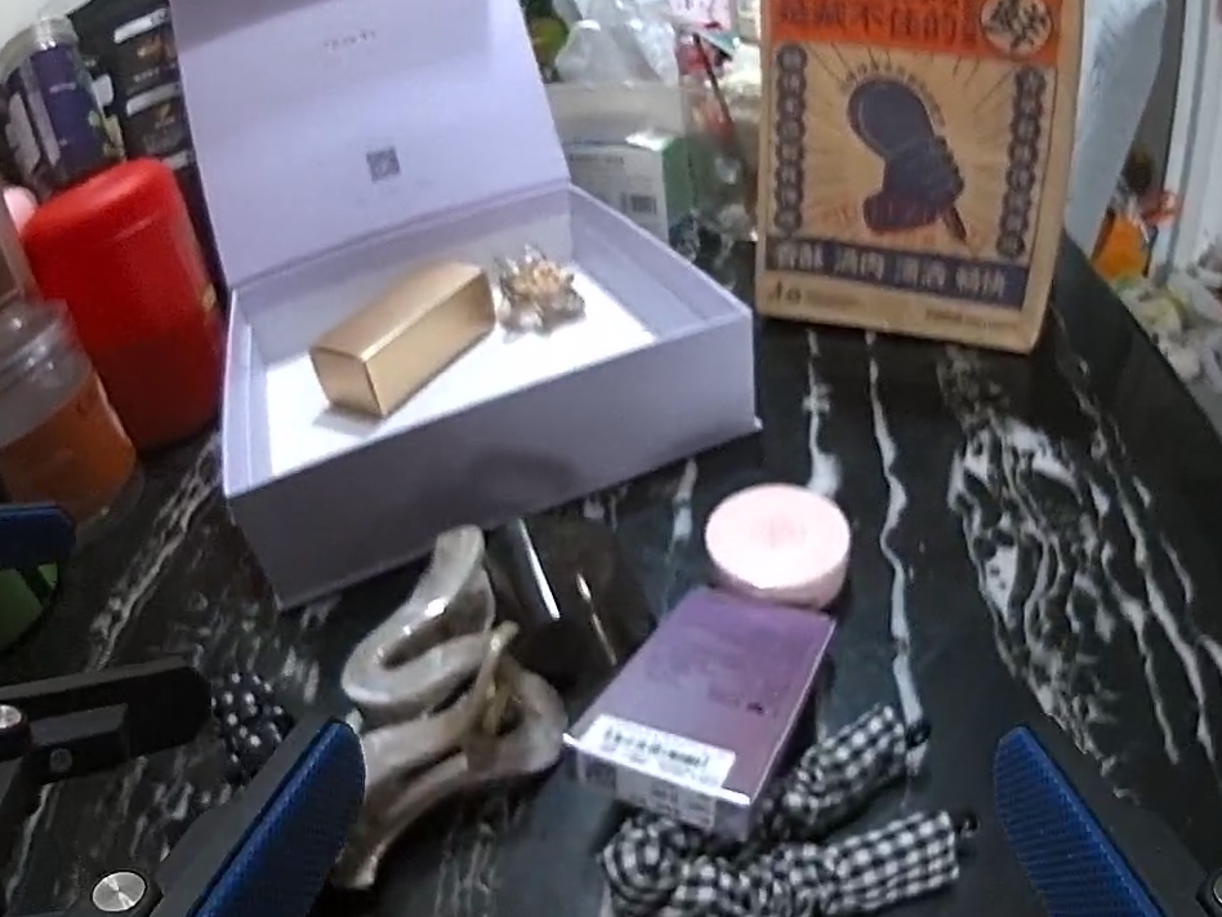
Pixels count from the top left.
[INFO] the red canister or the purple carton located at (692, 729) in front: The purple carton
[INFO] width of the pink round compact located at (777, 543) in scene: 50 mm
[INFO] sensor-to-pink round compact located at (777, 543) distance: 269 mm
